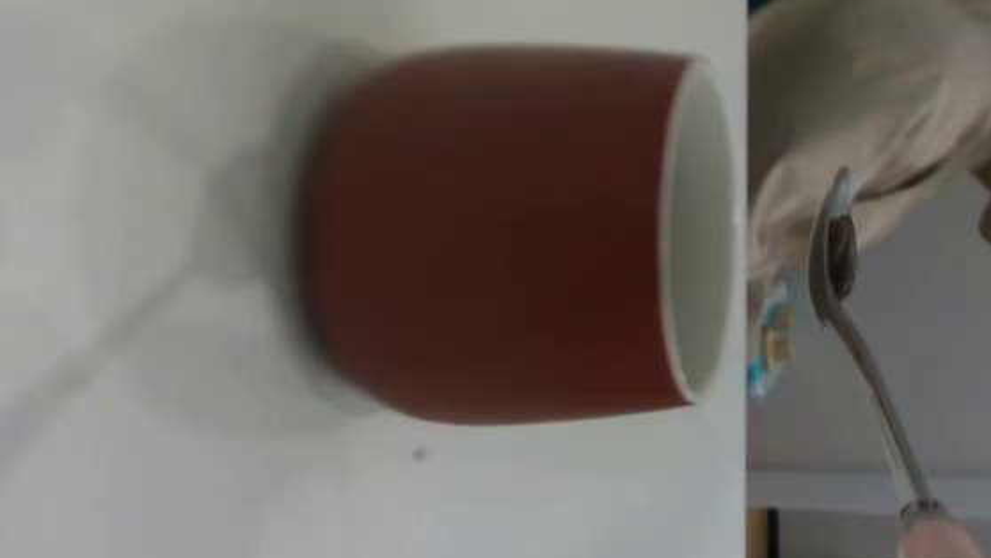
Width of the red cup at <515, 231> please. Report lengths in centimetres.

Roughly 11.4 centimetres.

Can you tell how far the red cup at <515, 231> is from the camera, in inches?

Roughly 8.8 inches.

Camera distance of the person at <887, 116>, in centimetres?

Roughly 95.3 centimetres.

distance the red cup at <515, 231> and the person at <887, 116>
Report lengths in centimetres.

Roughly 80.8 centimetres.

